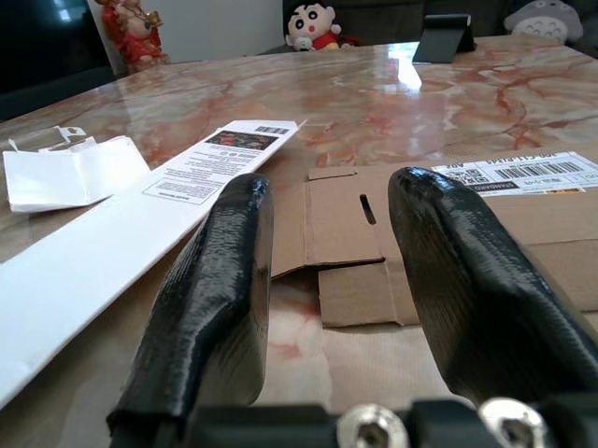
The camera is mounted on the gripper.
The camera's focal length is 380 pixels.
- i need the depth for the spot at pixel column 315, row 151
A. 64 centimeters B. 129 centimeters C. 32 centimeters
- C
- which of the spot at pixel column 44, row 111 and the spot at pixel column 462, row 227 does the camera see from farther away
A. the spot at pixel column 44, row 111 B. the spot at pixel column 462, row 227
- A
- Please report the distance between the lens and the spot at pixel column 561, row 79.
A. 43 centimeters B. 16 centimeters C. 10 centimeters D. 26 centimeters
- A
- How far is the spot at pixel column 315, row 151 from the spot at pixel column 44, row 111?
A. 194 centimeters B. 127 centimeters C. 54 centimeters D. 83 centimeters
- C
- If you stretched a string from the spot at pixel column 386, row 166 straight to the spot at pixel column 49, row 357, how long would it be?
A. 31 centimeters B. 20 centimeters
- B
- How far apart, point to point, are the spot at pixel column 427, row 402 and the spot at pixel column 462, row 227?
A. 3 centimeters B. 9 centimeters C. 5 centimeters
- A
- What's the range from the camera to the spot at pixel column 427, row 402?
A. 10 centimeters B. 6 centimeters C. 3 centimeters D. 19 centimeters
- B
